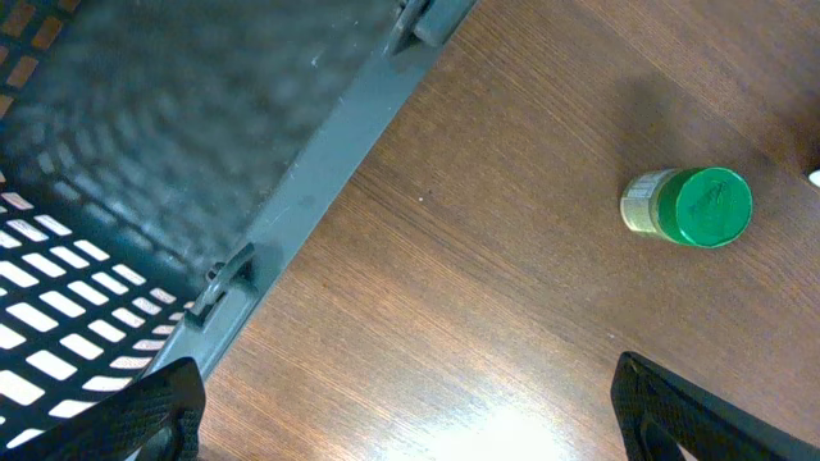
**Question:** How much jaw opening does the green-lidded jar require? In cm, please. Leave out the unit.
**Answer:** 6.3

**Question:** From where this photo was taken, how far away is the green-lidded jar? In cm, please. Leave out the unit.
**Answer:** 33.7

